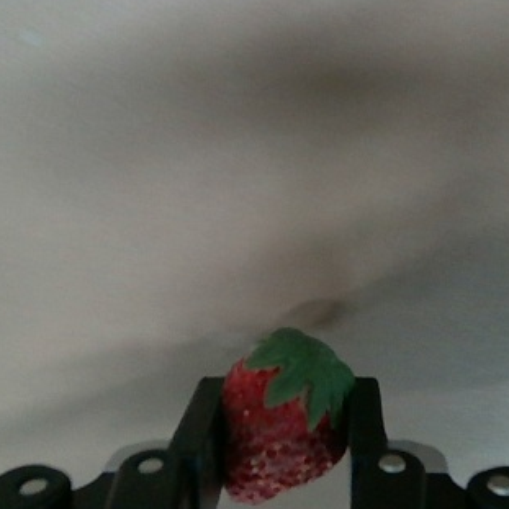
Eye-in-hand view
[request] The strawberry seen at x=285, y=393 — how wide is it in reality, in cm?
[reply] roughly 2.6 centimeters
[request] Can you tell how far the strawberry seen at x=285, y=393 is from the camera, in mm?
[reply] roughly 136 millimeters
